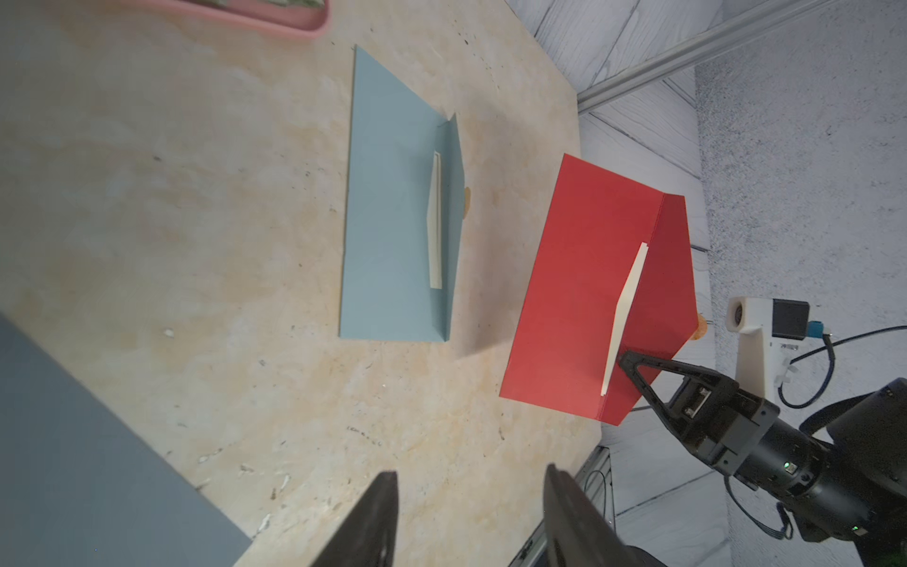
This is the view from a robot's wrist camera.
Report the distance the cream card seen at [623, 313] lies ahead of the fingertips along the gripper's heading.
The cream card seen at [623, 313]: 19.2 centimetres.
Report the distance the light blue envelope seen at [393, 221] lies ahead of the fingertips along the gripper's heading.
The light blue envelope seen at [393, 221]: 21.1 centimetres.
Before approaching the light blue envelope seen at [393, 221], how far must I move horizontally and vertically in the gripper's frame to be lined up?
It's 6.1 centimetres left and 2.1 centimetres up.
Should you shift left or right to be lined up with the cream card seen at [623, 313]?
Confirmed: right.
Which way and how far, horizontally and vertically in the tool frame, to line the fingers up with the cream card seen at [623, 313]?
Shift 14.6 centimetres right and 5.3 centimetres down.
